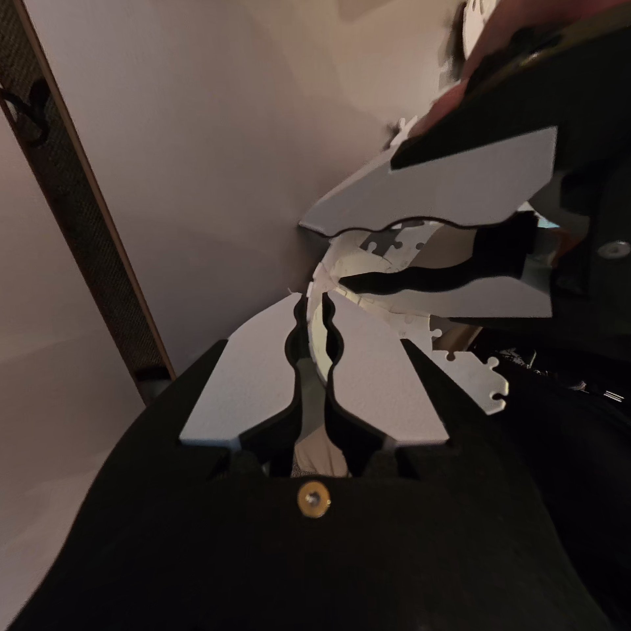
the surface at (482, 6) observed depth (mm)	190
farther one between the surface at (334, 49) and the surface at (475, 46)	surface at (334, 49)
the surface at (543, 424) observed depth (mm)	310
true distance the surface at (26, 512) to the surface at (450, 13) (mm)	356
